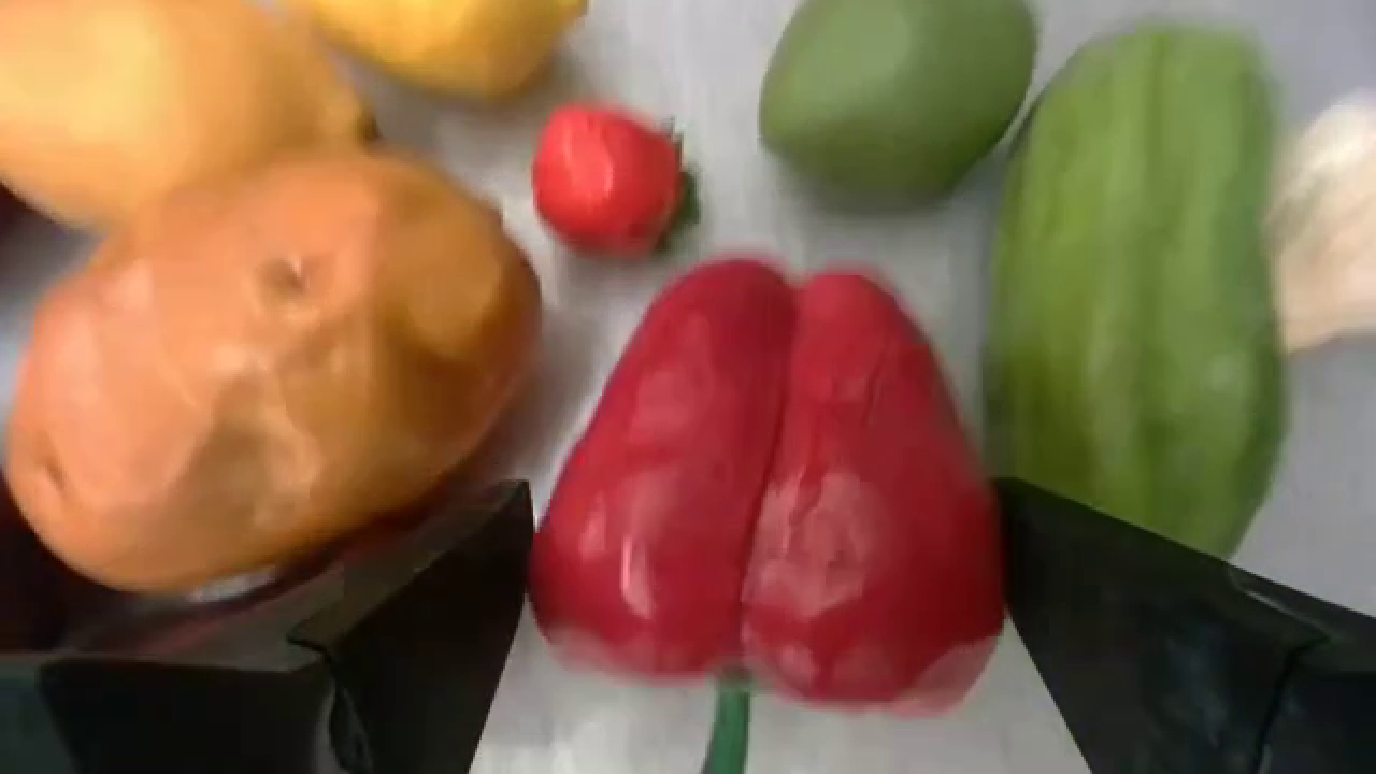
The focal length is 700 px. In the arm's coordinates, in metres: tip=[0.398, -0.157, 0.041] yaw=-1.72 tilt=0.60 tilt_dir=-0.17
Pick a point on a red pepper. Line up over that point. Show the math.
Red pepper: pixel (777, 495)
Where the gripper would land: (759, 514)
Error right in the image ≈ 0.000 m
Error up in the image ≈ 0.000 m
Image right, in the arm's axes = (cos(yaw), sin(yaw)) = (cos(-1.72), sin(-1.72)) = (-0.149, -0.989)
Image up, in the arm's axes = (-sin(yaw), cos(yaw)) = (0.989, -0.149)
Move = error right · image right + error up · image up = 0.000 · (-0.149, -0.989) + 0.000 · (0.989, -0.149) = (0.000, 0.000) m
Target = tip + move = (0.398, -0.157) + (0.000, 0.000) = (0.398, -0.157) m
Length of the move = √(0.000² + 0.000²) = 0.000 m
Already lined up (within 0.02 m)? 0.000 < 0.02, so yes
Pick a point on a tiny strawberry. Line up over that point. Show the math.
Tiny strawberry: pixel (609, 177)
Where the gripper would land: (759, 514)
Error right in the image ≈ -0.026 m
Error up in the image ≈ 0.065 m
Image right, in the arm's axes = (cos(yaw), sin(yaw)) = (cos(-1.72), sin(-1.72)) = (-0.149, -0.989)
Image up, in the arm's axes = (-sin(yaw), cos(yaw)) = (0.989, -0.149)
Move = error right · image right + error up · image up = -0.026 · (-0.149, -0.989) + 0.065 · (0.989, -0.149) = (0.068, 0.016) m
Target = tip + move = (0.398, -0.157) + (0.068, 0.016) = (0.466, -0.141) m
Length of the move = √(0.068² + 0.016²) = 0.070 m
Already lined up (within 0.02 m)? 0.070 ≥ 0.02, so no
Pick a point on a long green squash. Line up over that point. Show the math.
Long green squash: pixel (1129, 280)
Where the gripper would land: (759, 514)
Error right in the image ≈ 0.062 m
Error up in the image ≈ 0.038 m
Image right, in the arm's axes = (cos(yaw), sin(yaw)) = (cos(-1.72), sin(-1.72)) = (-0.149, -0.989)
Image up, in the arm's axes = (-sin(yaw), cos(yaw)) = (0.989, -0.149)
Move = error right · image right + error up · image up = 0.062 · (-0.149, -0.989) + 0.038 · (0.989, -0.149) = (0.028, -0.067) m
Target = tip + move = (0.398, -0.157) + (0.028, -0.067) = (0.426, -0.224) m
Length of the move = √(0.028² + (-0.067)²) = 0.073 m
Already lined up (within 0.02 m)? 0.073 ≥ 0.02, so no
